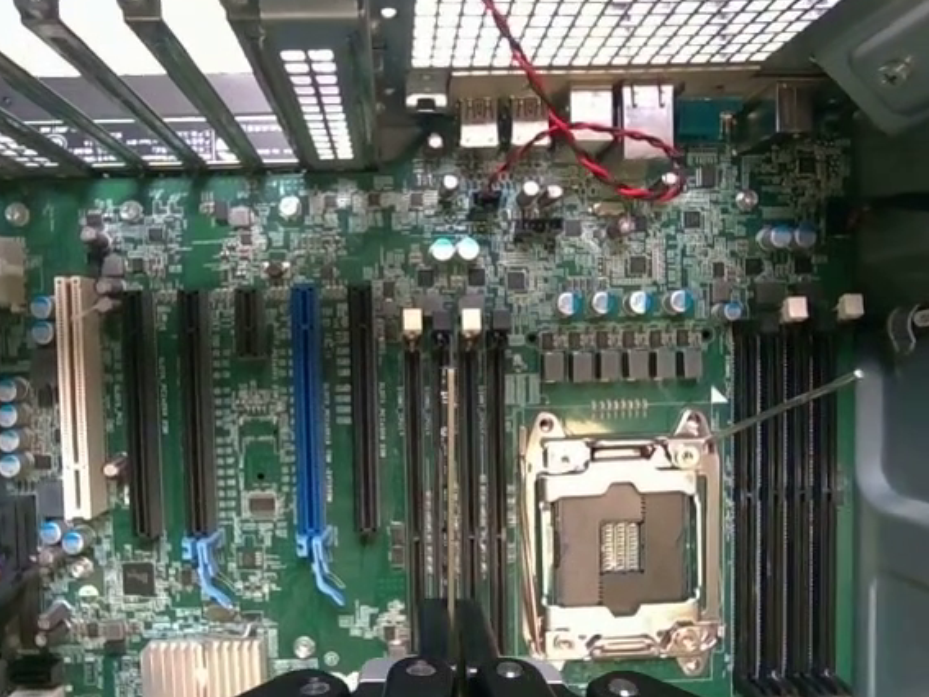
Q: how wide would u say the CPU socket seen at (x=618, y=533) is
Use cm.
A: 7.5 cm
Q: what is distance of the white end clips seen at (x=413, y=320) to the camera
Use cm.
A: 22.3 cm
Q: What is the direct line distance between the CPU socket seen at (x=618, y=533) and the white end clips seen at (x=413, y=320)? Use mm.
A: 113 mm
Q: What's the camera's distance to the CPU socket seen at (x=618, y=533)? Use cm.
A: 24.4 cm
